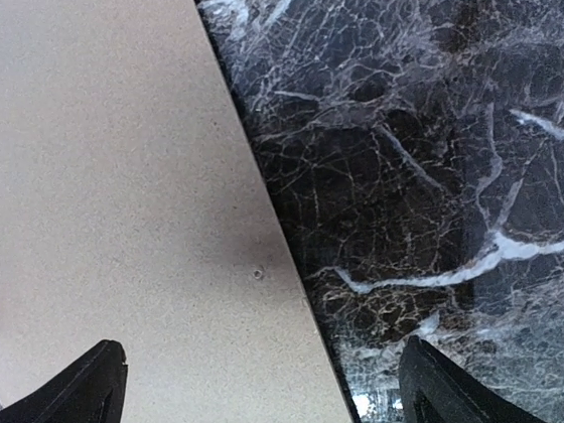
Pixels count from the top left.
1. Looking down the gripper's axis, how far ahead of the tips is the hardboard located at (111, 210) in centimeters? Round it.
7
2. Determine the left-right offset of the hardboard from the fingertips. Measure in centimeters. Round it.
7 left
